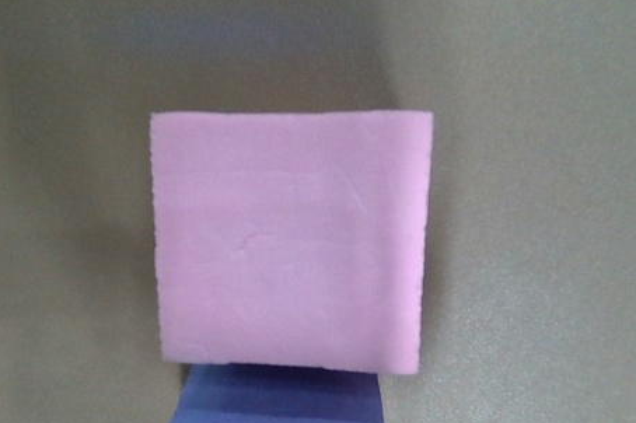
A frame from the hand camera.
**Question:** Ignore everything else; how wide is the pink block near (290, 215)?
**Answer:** 60 mm

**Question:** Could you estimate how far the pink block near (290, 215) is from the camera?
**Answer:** 119 mm

